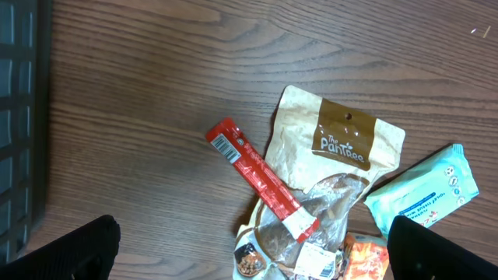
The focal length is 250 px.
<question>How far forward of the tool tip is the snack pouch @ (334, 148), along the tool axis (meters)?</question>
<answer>0.164 m</answer>
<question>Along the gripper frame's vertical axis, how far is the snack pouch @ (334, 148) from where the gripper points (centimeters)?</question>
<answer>down: 5.1 cm</answer>
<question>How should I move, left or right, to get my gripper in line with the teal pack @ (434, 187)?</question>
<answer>right</answer>
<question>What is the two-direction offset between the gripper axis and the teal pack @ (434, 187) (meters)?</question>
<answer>right: 0.216 m, down: 0.106 m</answer>
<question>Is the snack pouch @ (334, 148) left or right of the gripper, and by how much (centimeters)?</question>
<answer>right: 8.9 cm</answer>
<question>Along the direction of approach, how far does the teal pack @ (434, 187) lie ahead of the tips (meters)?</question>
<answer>0.169 m</answer>
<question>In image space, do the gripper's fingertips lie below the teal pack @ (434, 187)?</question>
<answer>yes</answer>
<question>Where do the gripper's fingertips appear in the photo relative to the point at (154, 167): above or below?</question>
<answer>below</answer>
